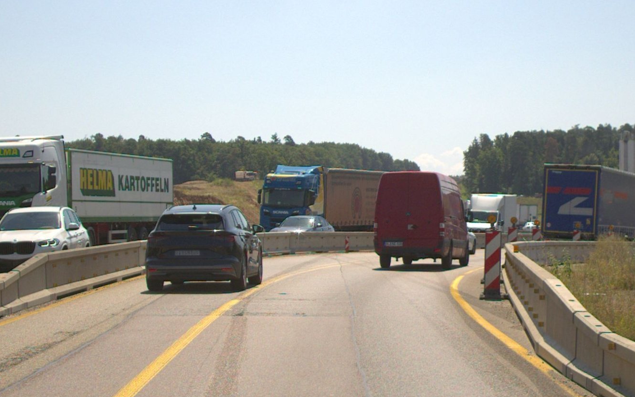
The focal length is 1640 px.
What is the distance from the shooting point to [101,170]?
2134 inches

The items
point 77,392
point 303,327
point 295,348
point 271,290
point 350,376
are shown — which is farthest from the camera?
point 271,290

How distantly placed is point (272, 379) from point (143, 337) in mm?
5000

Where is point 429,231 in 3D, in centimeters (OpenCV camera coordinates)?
(296, 85, 4338)

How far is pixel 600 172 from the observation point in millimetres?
72695

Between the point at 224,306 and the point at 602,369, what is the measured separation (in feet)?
38.6

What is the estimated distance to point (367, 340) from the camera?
18.7 metres

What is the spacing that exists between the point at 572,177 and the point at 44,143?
1182 inches

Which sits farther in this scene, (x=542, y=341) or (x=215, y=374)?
(x=542, y=341)

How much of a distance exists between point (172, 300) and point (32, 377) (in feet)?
39.1

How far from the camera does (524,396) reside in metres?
13.4

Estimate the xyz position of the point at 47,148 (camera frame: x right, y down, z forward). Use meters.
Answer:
(-8.25, -1.51, 50.33)

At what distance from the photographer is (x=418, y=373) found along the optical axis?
15034 millimetres

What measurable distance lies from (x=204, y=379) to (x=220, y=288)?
1587cm

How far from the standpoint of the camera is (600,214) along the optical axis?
238ft

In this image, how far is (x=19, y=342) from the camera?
61.2ft

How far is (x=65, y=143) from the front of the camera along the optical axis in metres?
51.0

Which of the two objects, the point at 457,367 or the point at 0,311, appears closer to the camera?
the point at 457,367

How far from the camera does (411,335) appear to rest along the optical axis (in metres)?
19.6

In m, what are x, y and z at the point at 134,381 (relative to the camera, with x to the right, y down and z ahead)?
(-1.59, 1.58, 14.25)

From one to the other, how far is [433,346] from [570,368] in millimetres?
2741

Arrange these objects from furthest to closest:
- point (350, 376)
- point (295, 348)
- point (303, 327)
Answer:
1. point (303, 327)
2. point (295, 348)
3. point (350, 376)

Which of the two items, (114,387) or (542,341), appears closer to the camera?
(114,387)
